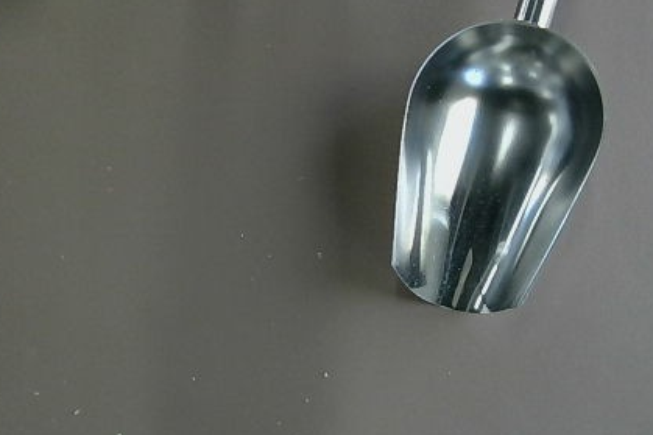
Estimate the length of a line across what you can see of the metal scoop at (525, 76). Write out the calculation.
Real size: about 8.5 cm
Edge pixels: (424, 62), (597, 87)
Apparent size = sqrt((597 - 424)^2 + (87 - 62)^2) = 175 px
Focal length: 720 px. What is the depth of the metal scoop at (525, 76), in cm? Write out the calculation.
Distance from the camera = focal length * real size / apparent size = 720 * 8.5 / 175 = 35.0 cm
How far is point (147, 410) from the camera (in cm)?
38.1
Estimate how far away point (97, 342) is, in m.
0.386
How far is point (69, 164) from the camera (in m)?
0.397
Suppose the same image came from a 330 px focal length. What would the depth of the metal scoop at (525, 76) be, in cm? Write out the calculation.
Distance from the camera = focal length * real size / apparent size = 330 * 8.5 / 175 = 16.0 cm
